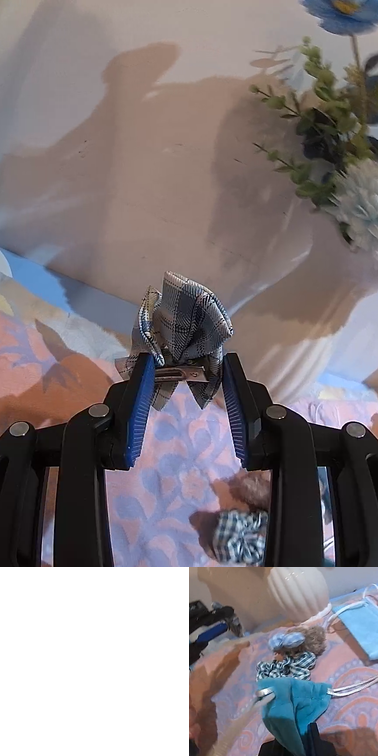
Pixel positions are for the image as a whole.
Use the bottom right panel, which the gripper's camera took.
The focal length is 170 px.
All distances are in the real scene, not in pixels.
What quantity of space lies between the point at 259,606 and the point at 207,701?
0.24 metres

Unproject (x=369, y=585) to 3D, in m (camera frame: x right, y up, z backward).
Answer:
(0.164, 0.156, -0.273)

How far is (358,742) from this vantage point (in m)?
0.10

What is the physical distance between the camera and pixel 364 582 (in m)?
0.28

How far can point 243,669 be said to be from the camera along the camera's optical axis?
0.874 feet

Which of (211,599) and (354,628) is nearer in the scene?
(354,628)

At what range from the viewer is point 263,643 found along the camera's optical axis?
0.931 feet

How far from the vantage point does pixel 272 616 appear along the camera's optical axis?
0.40 metres

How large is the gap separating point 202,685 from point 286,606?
22.1 centimetres

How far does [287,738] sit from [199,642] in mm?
210

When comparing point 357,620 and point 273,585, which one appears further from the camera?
point 273,585

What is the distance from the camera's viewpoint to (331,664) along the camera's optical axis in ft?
0.55

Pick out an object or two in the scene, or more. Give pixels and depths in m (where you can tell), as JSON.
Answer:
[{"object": "blue face mask", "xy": [377, 634], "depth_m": 0.140}, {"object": "teal drawstring pouch", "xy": [293, 710]}, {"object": "white ribbed vase", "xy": [298, 588], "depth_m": 0.217}, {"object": "checked scrunchie", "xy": [290, 667], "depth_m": 0.172}]

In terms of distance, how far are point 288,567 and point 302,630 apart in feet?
0.35

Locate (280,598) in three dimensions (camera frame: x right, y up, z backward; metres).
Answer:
(-0.005, 0.092, -0.232)

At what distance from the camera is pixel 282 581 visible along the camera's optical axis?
8.49 inches

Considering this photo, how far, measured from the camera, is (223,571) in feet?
1.08

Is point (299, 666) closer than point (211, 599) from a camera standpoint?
Yes
